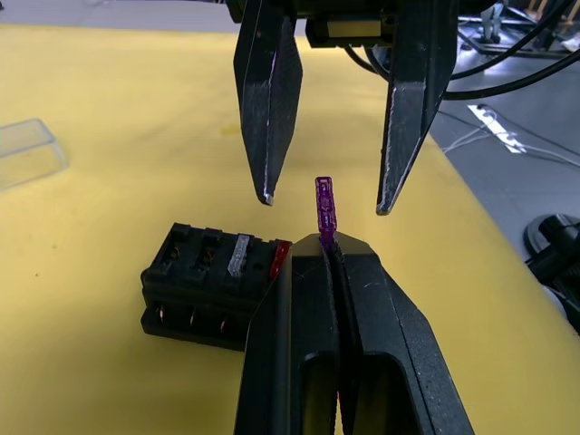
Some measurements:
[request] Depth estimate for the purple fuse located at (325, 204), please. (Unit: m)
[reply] The camera is 0.100 m from the purple fuse located at (325, 204).
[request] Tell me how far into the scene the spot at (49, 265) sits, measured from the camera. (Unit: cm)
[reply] About 17.4 cm.
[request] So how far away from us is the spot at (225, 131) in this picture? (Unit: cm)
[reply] Approximately 27.3 cm.
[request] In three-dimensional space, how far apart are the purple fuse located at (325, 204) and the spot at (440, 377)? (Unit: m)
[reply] They're about 0.053 m apart.
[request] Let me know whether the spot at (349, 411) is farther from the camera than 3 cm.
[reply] yes
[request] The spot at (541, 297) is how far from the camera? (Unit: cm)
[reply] Approximately 17.8 cm.
